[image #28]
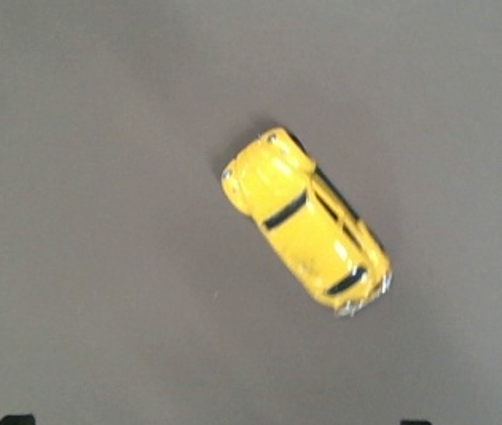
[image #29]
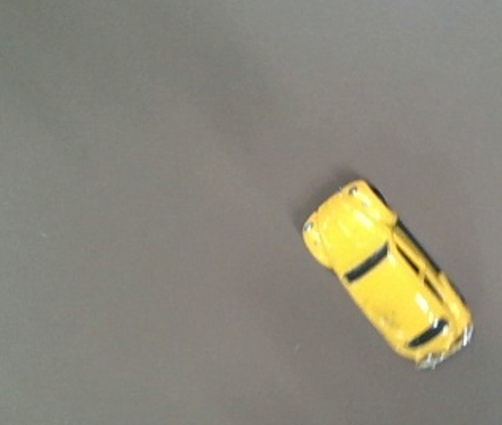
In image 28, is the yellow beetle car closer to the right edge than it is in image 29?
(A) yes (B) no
B
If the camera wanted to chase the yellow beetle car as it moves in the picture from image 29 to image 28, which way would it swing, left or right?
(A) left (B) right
A
